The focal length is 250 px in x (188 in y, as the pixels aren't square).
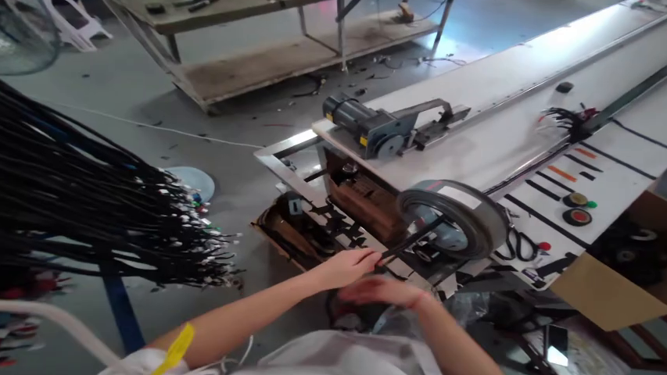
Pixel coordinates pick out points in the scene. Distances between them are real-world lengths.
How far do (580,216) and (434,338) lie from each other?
57.6 cm

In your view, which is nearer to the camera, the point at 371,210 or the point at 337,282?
the point at 337,282

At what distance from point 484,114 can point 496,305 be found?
118.8 cm

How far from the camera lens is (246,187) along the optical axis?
5.338ft

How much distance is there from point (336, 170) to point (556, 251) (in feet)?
2.30

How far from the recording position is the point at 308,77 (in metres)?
2.38

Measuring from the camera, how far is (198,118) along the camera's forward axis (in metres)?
2.15

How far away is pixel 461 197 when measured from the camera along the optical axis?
383 millimetres

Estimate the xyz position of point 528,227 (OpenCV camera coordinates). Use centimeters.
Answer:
(47.5, 12.5, 53.7)

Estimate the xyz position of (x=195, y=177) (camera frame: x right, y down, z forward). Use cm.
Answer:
(-84.3, -6.8, 169.6)

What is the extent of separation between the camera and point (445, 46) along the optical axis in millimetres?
2560

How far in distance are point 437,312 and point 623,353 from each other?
1288mm

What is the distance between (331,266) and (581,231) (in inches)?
25.20

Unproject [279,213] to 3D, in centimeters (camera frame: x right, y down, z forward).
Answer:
(-22.6, 15.3, 109.3)

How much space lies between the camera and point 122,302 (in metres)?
0.79

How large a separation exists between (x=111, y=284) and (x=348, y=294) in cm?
80.8

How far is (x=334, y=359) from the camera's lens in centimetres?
33.8

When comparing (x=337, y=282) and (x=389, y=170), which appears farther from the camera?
(x=389, y=170)

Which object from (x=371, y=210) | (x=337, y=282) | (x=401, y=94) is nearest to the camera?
(x=337, y=282)

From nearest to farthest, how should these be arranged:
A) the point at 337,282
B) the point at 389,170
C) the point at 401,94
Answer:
the point at 337,282
the point at 389,170
the point at 401,94

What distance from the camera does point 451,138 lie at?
0.73 meters

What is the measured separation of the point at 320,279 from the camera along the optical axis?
1.085 ft

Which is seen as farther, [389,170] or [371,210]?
[371,210]
